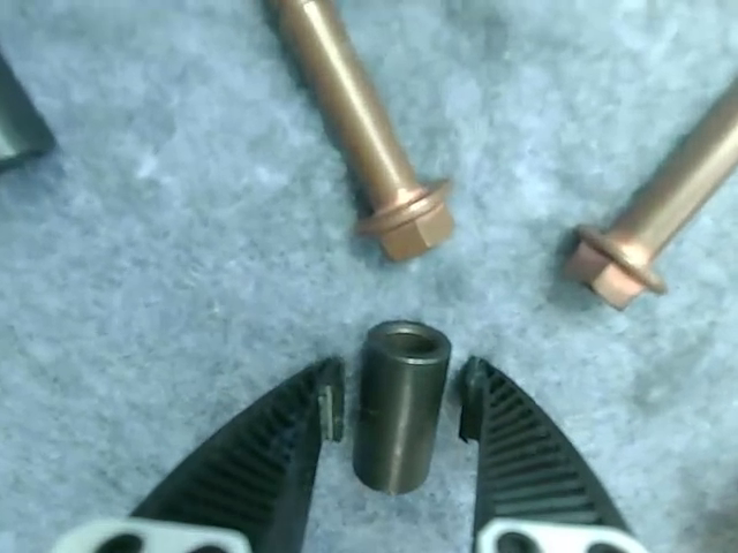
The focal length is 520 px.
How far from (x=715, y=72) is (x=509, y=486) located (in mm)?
82

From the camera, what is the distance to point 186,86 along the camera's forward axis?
0.095m

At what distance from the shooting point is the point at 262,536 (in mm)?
75

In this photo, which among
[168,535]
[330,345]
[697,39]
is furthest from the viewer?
[330,345]

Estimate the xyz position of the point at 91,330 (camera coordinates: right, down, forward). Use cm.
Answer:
(-6.4, 1.2, 11.4)

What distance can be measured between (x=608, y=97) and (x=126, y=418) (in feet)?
0.408

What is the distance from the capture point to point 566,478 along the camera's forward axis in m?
0.088

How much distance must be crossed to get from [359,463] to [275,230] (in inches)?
2.09

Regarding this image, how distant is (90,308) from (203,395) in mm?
31

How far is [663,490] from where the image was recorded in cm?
12.9

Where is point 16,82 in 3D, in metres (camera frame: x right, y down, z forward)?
(-0.064, -0.034, 0.091)

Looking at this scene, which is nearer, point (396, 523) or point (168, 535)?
point (168, 535)

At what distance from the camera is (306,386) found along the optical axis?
0.358ft

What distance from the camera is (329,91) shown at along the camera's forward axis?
3.49 inches

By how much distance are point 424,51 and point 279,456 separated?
0.076m

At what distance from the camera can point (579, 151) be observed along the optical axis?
99 mm

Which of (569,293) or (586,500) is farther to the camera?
(569,293)

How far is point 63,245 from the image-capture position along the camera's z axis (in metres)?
0.107

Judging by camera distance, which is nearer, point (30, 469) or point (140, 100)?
point (140, 100)

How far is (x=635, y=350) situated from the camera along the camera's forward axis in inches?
4.51

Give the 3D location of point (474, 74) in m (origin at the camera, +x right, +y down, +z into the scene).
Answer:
(0.017, -0.036, 0.094)

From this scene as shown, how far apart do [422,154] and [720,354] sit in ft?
0.260

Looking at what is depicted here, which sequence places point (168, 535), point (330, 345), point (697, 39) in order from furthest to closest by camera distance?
point (330, 345) > point (697, 39) > point (168, 535)
